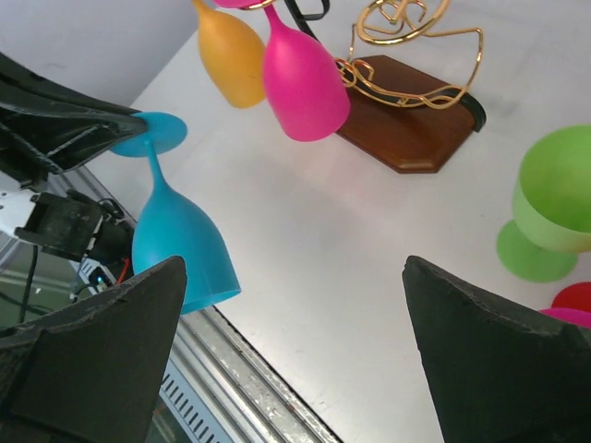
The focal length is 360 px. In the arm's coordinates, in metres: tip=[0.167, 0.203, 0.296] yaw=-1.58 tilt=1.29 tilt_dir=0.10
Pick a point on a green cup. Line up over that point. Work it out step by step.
Green cup: at (540, 242)
Spot straight below the gripper: (387, 325)
Gap right in the image ≈ 0.138 m
Gap up in the image ≈ 0.046 m
Image right, in the arm's axes = (cos(yaw), sin(yaw)) = (cos(-1.58), sin(-1.58)) = (-0.009, -1.000)
Image up, in the arm's axes = (-sin(yaw), cos(yaw)) = (1.000, -0.009)
Move = gap right × image right + gap up × image up = 0.138 × (-0.009, -1.000) + 0.046 × (1.000, -0.009) = (0.045, -0.138) m
Target = tip + move = (0.167, 0.203) + (0.045, -0.138) = (0.212, 0.065) m
Distance to move = √(0.045² + (-0.138)²) = 0.145 m
Lined up before moving (within 0.02 m)? 0.145 ≥ 0.02, so no
